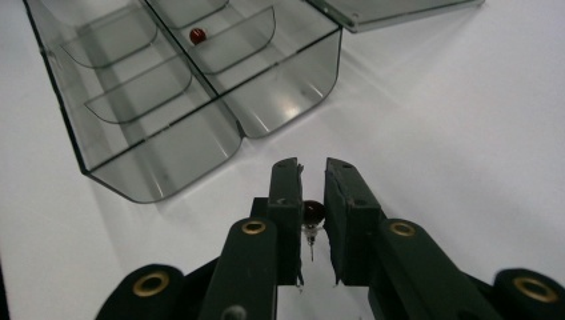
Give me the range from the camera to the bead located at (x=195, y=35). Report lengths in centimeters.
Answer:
The bead located at (x=195, y=35) sits 19.2 cm from the camera.
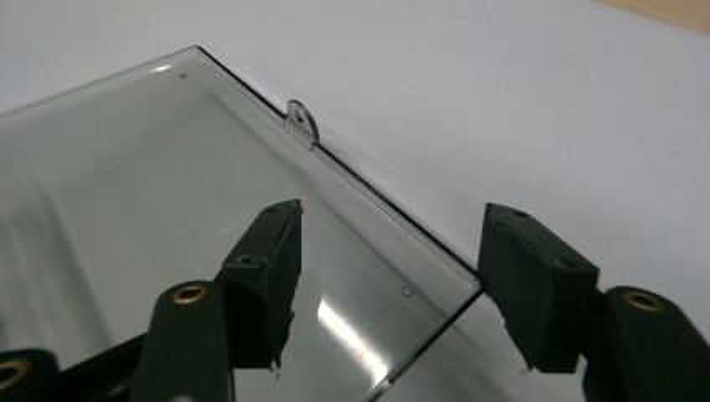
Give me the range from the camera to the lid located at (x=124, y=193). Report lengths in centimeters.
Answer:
The lid located at (x=124, y=193) sits 17.1 cm from the camera.
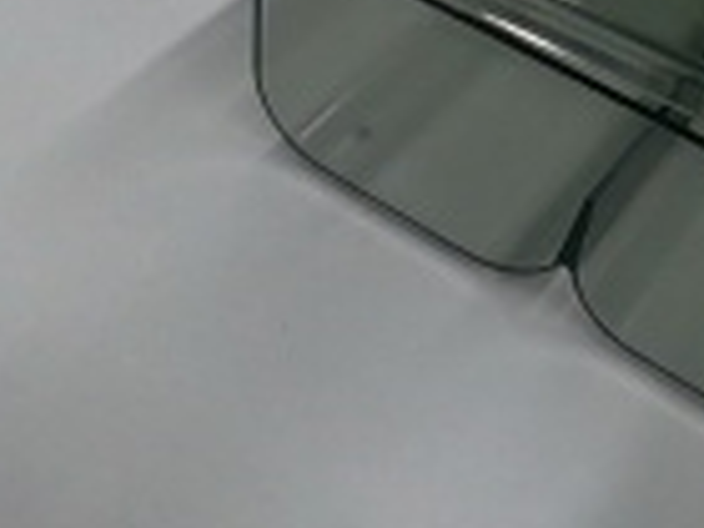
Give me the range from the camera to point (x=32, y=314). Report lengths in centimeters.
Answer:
Point (x=32, y=314) sits 16.7 cm from the camera.
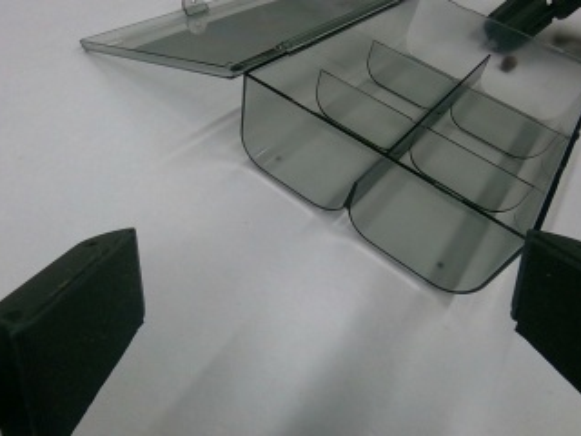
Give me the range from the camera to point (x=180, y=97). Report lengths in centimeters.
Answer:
Point (x=180, y=97) sits 21.8 cm from the camera.
